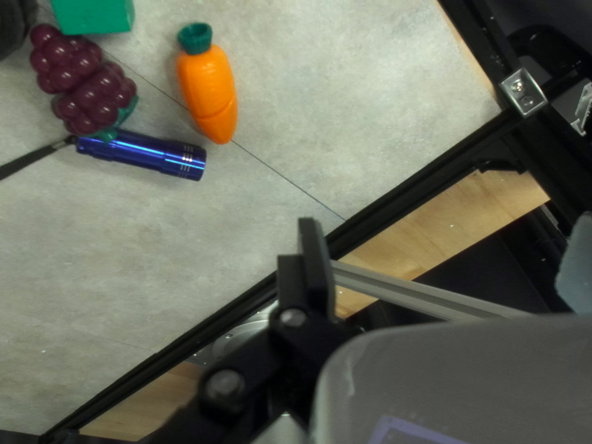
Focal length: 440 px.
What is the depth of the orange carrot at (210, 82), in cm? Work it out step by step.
True size ~ 3.4 cm
Edge pixels: (180, 90), (233, 77)
Apparent size = sqrt((233 - 180)**2 + (90 - 77)**2) = 55 px
Distance = focal length * true size / apparent size = 440 * 3.4 / 55 = 27.2 cm
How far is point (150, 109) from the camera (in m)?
0.309
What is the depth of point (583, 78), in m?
0.323
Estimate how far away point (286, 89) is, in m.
0.313
